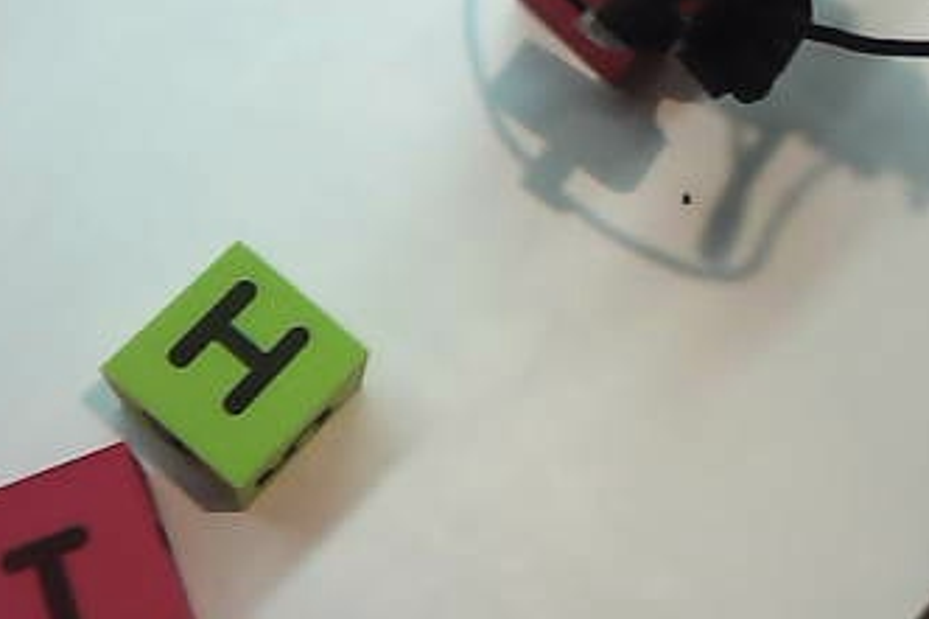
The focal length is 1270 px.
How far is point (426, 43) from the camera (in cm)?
45.9
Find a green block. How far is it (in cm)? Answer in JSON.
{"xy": [233, 368], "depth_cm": 35.4}
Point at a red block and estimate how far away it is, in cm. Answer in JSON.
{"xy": [62, 572], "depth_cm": 32.5}
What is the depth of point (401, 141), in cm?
44.3
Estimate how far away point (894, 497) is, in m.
0.436
